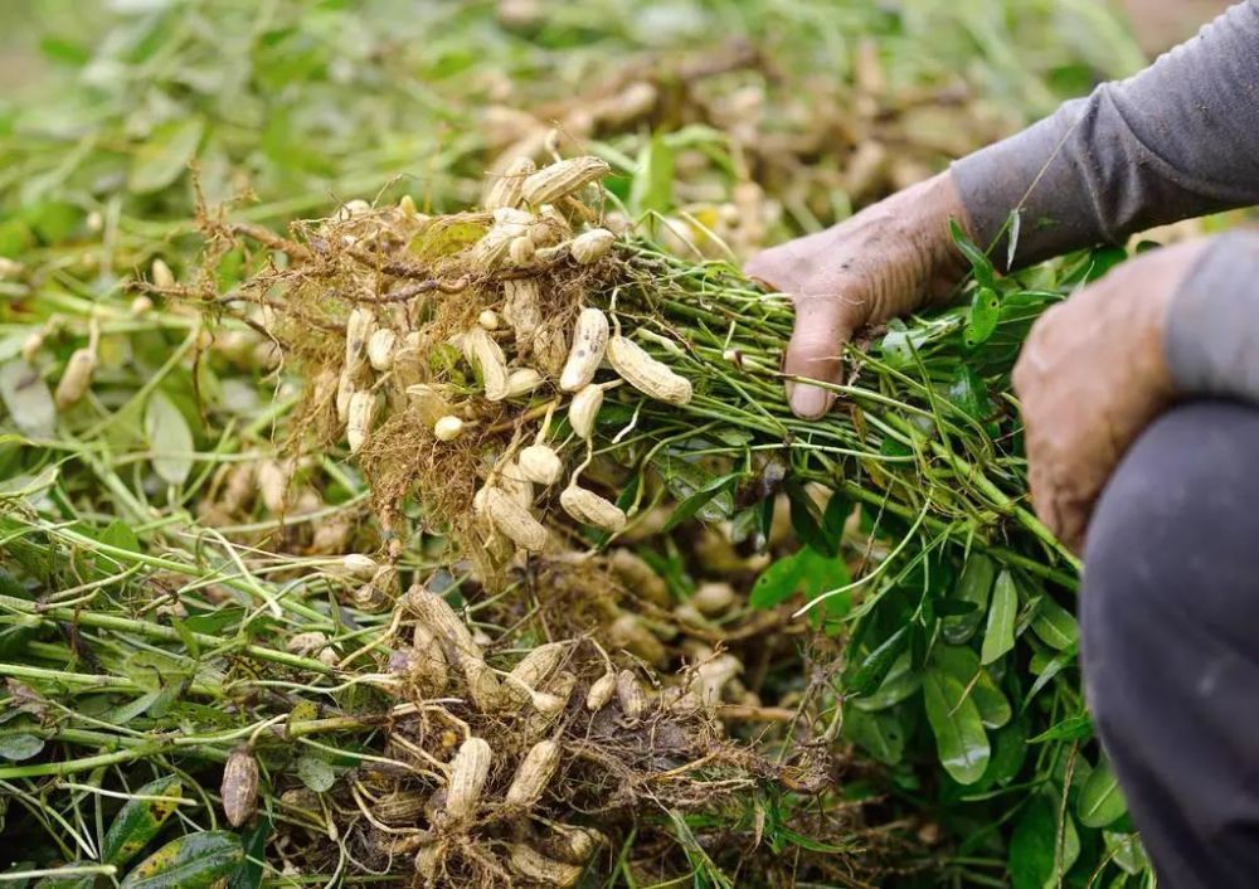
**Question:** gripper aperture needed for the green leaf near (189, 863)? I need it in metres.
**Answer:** Approximately 0.021 metres.

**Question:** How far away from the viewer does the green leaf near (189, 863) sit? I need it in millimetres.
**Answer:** Approximately 761 millimetres.

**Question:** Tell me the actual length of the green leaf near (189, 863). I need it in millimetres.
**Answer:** Approximately 50 millimetres.

